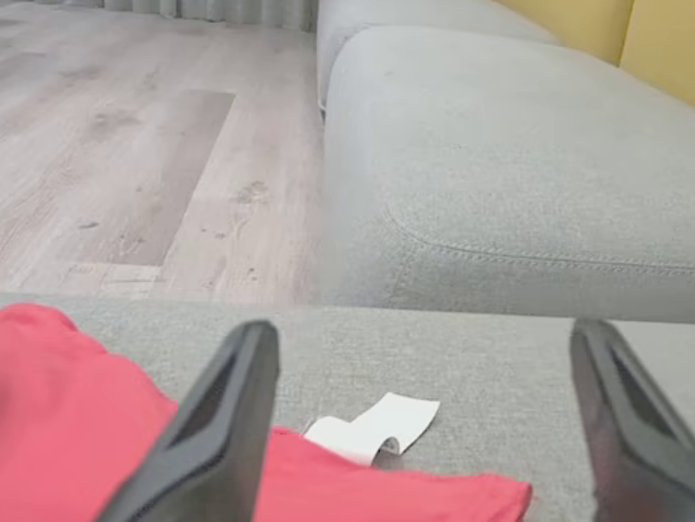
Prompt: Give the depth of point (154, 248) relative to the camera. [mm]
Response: Close to 1260 mm.

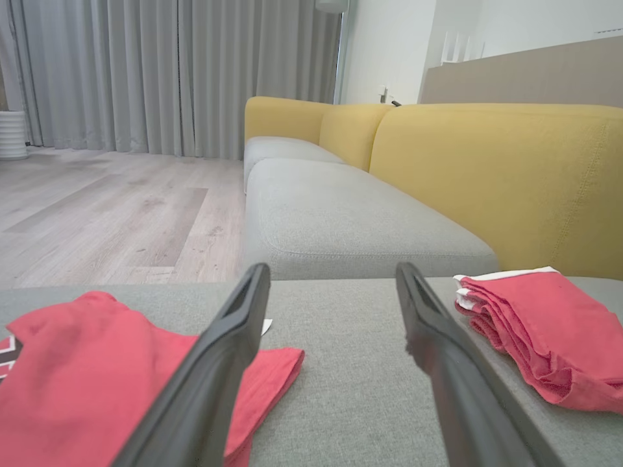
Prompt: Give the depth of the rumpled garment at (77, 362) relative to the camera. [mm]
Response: Close to 190 mm.

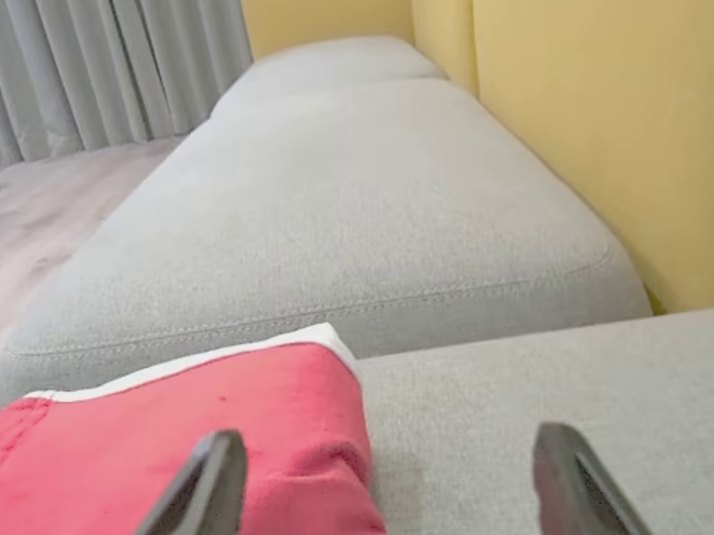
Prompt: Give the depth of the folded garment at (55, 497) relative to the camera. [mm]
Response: Close to 224 mm.

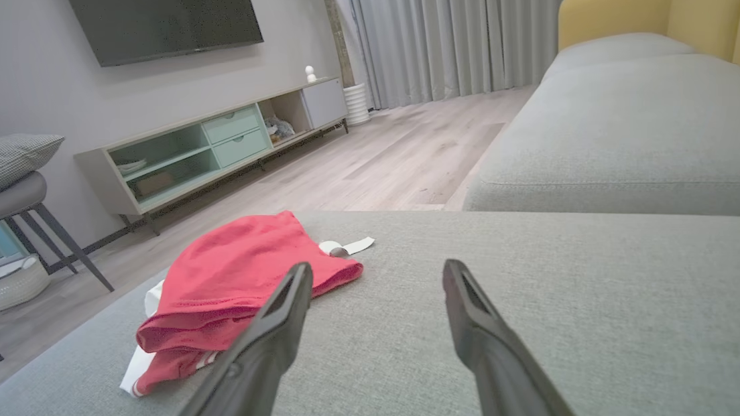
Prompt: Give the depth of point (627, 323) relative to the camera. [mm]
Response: Close to 183 mm.

